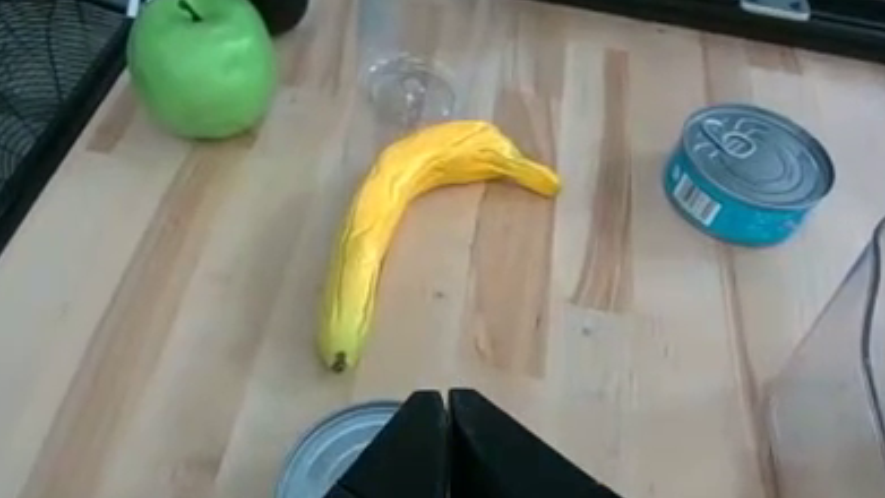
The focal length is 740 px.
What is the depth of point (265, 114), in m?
0.44
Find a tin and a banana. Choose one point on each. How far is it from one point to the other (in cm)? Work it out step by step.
Tin: pixel (748, 170), depth ≈ 40.5 cm
Banana: pixel (456, 152), depth ≈ 39.8 cm
Offset across the image ≈ 16.2 cm
Depth offset = 40.5 - 39.8 = 0.7 cm
Straight-line distance = sqrt(offset across the image^2 + depth offset^2) = sqrt(16.2^2 + 0.7^2) = 16.2 cm
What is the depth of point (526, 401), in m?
0.34
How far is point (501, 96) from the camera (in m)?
0.47
